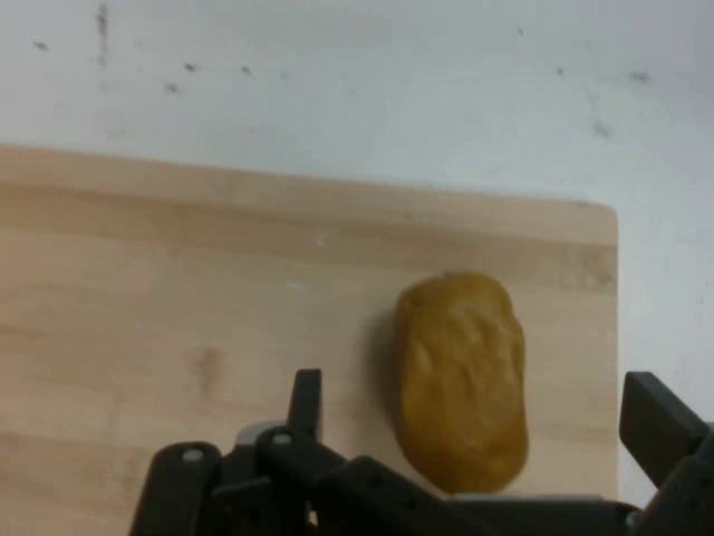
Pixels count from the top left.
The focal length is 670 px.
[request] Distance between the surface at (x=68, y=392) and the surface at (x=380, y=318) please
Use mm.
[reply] Approximately 150 mm
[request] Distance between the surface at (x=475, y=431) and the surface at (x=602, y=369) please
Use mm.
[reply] Approximately 96 mm
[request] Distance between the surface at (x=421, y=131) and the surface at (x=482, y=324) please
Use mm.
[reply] Approximately 138 mm
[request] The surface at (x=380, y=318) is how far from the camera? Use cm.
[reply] Approximately 32.8 cm
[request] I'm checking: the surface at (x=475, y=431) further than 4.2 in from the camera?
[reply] Yep
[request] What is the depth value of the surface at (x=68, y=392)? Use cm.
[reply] Approximately 31.6 cm
